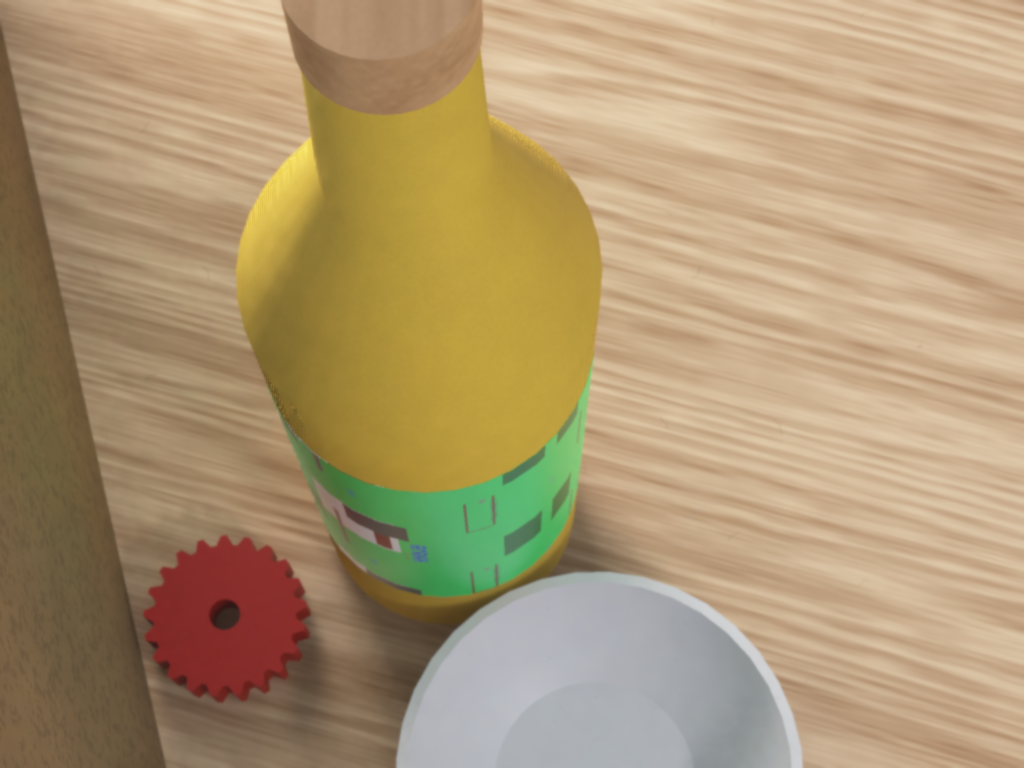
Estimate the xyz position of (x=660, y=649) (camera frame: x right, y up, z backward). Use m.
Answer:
(0.043, -0.077, -0.516)

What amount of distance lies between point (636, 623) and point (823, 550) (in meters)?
0.067

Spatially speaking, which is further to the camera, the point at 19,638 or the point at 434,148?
the point at 19,638

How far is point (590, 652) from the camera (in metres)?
0.521

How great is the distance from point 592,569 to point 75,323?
0.594 ft

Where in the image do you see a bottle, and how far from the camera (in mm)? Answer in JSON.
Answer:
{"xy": [423, 310], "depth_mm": 329}

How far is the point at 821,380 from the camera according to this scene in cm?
55.8

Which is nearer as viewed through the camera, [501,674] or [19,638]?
[19,638]

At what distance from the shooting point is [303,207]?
32.7 centimetres

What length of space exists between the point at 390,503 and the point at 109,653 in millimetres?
118

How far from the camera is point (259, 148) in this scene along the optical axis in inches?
22.99

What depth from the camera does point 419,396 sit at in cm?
34.6

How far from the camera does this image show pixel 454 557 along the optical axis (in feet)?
1.480

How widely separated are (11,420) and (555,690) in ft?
0.596

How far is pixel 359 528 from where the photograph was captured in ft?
1.448

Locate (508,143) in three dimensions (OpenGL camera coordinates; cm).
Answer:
(-0.1, 4.5, -33.4)

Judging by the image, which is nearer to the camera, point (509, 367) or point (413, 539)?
point (509, 367)

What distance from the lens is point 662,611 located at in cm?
50.8
